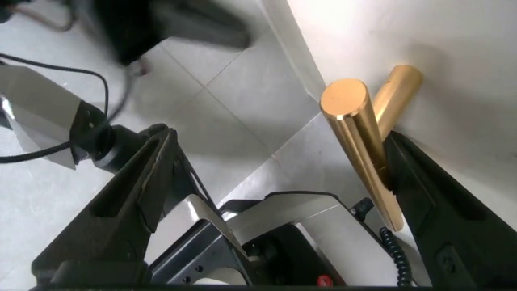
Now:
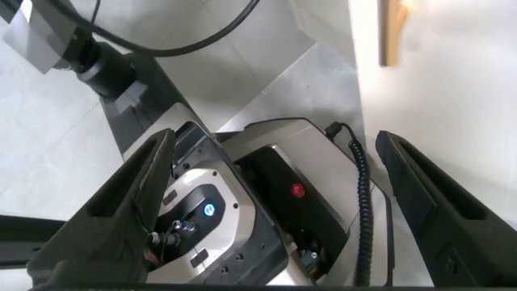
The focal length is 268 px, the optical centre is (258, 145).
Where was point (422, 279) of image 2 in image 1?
out of view
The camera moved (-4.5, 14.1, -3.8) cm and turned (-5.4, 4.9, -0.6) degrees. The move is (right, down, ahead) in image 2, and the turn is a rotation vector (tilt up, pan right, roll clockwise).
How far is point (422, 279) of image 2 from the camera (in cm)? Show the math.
Same point in image 1: out of view, so can't triangulate
Depth ≈ 58.1 cm
